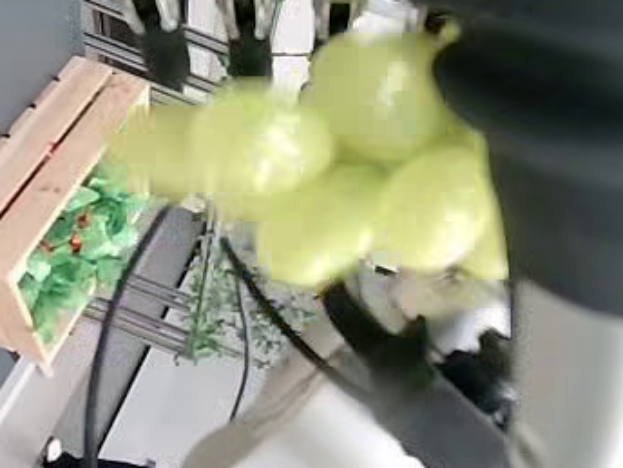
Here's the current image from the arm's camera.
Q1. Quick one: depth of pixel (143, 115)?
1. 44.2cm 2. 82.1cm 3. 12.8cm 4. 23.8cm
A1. 3

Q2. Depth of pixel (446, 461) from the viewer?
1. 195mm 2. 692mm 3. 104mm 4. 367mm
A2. 1

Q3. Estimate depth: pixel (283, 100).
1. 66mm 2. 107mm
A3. 2

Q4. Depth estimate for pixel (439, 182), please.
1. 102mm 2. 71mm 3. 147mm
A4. 1

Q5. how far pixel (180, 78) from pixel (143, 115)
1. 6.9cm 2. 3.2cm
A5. 2

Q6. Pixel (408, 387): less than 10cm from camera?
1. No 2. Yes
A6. 1

